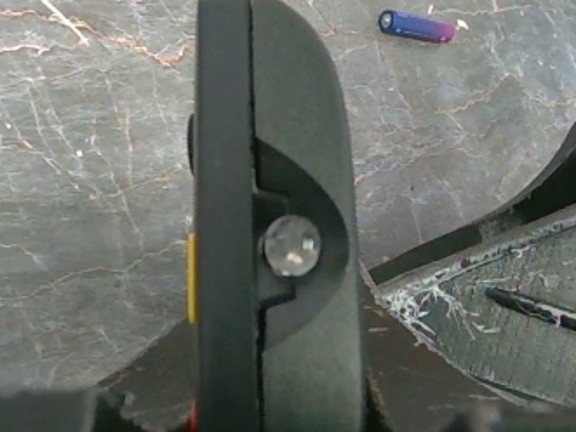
| the spot at pixel 453,63 observed depth | 34.1 centimetres |
| the spot at pixel 441,190 z distance from camera | 30.5 centimetres |
| more remote of the spot at pixel 368,209 and the spot at pixel 7,138 | the spot at pixel 368,209 |
| nearest to cam (the spot at pixel 399,248|the spot at pixel 453,86) | the spot at pixel 399,248 |
| depth at the spot at pixel 82,35 | 22.9 centimetres |
